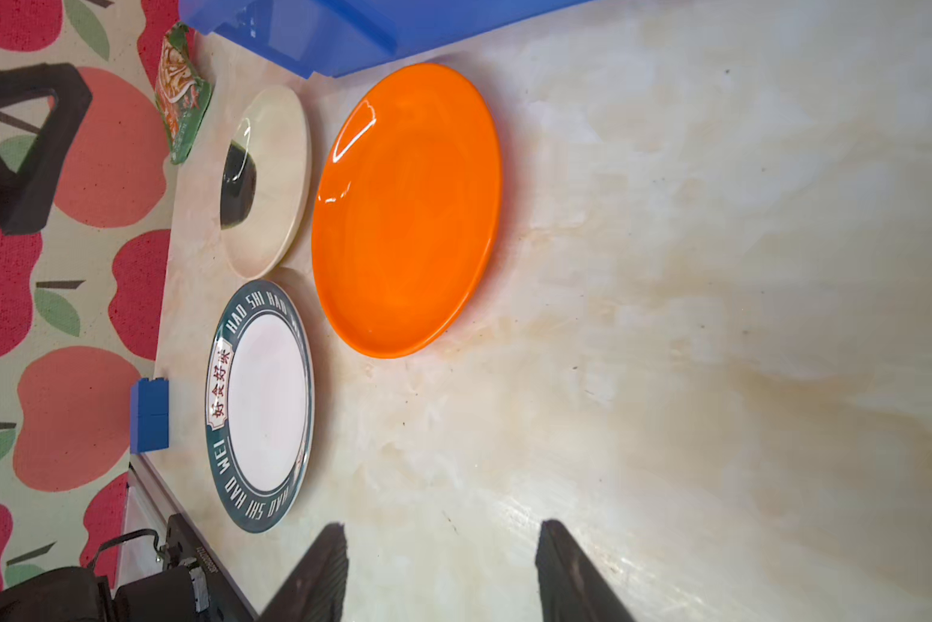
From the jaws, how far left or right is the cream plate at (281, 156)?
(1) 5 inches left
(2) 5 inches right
1
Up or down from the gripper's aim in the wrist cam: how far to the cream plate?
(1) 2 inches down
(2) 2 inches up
2
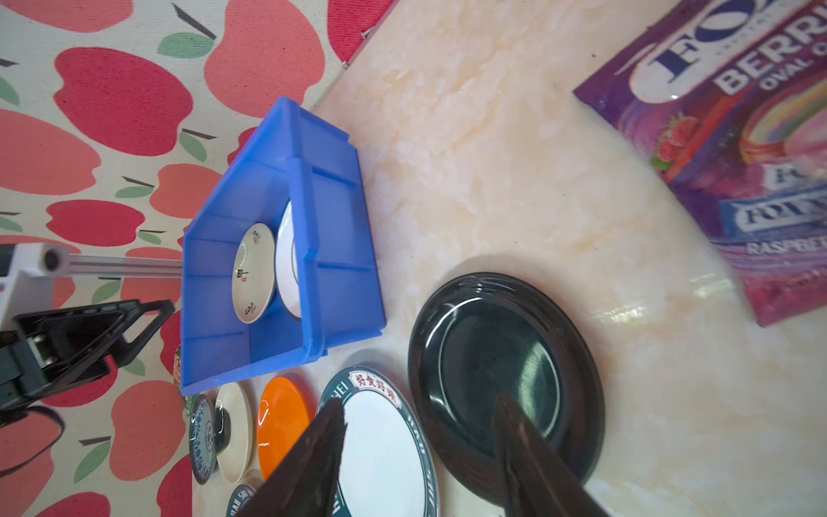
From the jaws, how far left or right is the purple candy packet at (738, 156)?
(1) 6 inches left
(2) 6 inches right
2
